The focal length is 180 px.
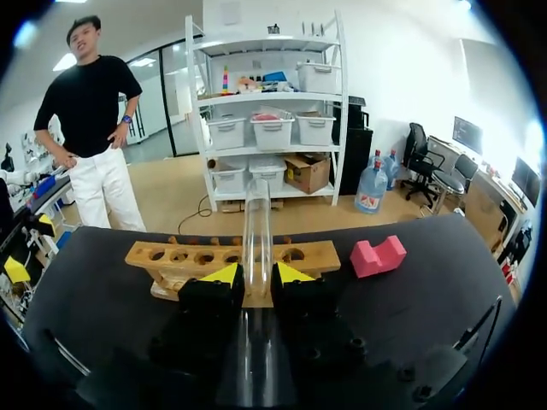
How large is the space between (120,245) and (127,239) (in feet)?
0.078

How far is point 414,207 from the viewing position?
1459 millimetres

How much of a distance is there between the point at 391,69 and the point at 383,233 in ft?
6.847

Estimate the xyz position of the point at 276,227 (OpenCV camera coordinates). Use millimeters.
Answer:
(113, 233, 1433)

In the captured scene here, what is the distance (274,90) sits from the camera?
1221 mm

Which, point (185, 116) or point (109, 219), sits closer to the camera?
point (109, 219)

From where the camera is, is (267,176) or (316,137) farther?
(267,176)

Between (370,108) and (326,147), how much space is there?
889mm

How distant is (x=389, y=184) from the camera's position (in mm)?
1723

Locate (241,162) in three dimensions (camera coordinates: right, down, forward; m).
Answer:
(-0.189, -0.326, 1.613)

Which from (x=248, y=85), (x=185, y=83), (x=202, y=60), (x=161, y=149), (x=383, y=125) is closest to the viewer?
(x=248, y=85)

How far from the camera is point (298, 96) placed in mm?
1127

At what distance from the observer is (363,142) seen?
1420 mm

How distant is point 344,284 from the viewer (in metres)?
0.217

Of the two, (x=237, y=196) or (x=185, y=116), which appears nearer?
(x=237, y=196)

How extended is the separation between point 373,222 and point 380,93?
1.379 metres

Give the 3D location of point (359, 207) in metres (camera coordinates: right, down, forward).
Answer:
(0.909, 0.080, 1.521)

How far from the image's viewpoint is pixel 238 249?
181 millimetres

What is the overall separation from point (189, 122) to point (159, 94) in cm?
89.0

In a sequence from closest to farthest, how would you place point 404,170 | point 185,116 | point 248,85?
point 248,85, point 404,170, point 185,116

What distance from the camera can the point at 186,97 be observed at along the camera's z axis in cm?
263.3

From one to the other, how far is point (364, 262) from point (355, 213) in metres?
1.482

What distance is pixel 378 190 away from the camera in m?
1.323
